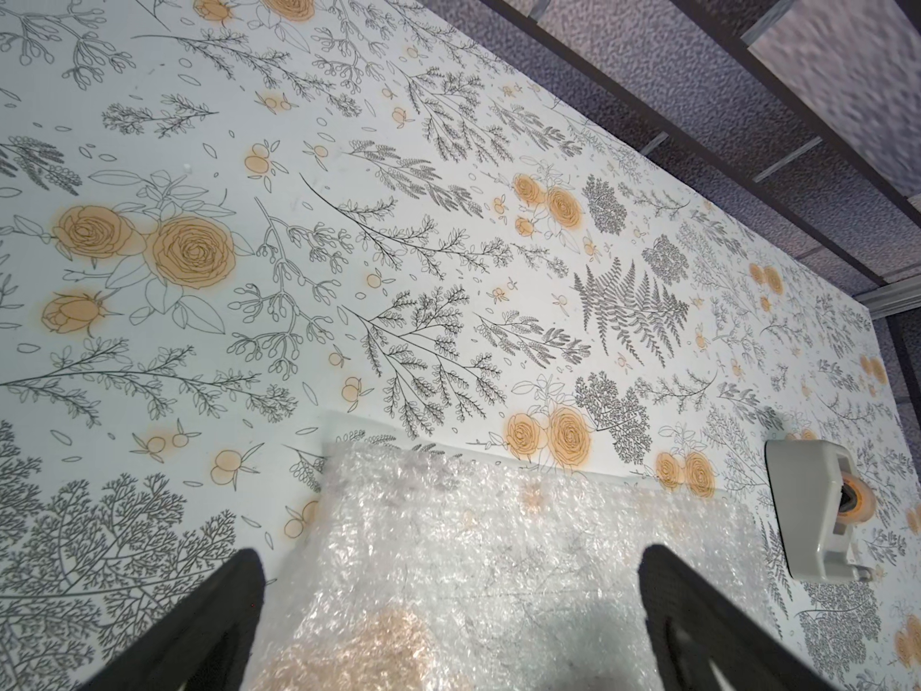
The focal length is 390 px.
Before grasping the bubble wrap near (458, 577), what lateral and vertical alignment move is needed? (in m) Right: 0.007 metres, down: 0.119 metres.
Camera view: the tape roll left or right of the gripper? Right.
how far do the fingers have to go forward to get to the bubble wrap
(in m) About 0.076 metres.
